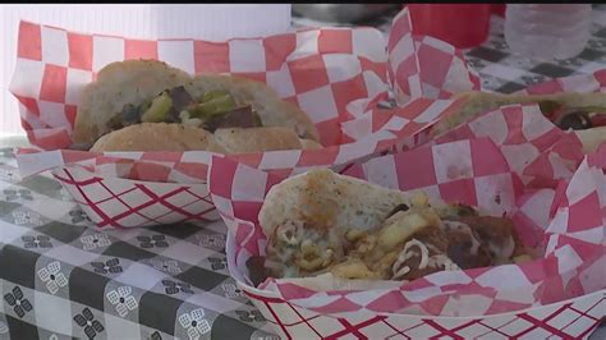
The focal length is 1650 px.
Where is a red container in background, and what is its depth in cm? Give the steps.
Pixel: (453, 22)
Edge pixels: (411, 17), (489, 27)
Span in pixels = √((489 − 411)² + (27 − 17)²) = 79 px
Physical span ≈ 6.0 cm
Distance from the camera = focal length × physical span ÷ span in pixels = 1650 × 6.0 ÷ 79 = 125.3 cm
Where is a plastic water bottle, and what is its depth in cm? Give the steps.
Pixel: (547, 30)
Edge pixels: (505, 31), (590, 27)
Span in pixels = √((590 − 505)² + (31 − 27)²) = 85 px
Physical span ≈ 6.4 cm
Distance from the camera = focal length × physical span ÷ span in pixels = 1650 × 6.4 ÷ 85 = 124.2 cm
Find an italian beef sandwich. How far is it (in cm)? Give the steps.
Pixel: (375, 233)
Edge pixels: (260, 223), (536, 251)
Span in pixels = √((536 − 260)² + (251 − 223)²) = 277 px
Physical span ≈ 14.6 cm
Distance from the camera = focal length × physical span ÷ span in pixels = 1650 × 14.6 ÷ 277 = 87.0 cm
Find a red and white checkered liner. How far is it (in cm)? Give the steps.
Pixel: (271, 60)
Edge pixels: (22, 110), (455, 102)
Span in pixels = √((455 − 22)² + (110 − 102)²) = 433 px
Physical span ≈ 27.3 cm
Distance from the camera = focal length × physical span ÷ span in pixels = 1650 × 27.3 ÷ 433 = 104.0 cm
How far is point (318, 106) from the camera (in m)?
1.077
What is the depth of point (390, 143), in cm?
93.8
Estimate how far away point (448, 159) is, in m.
0.942
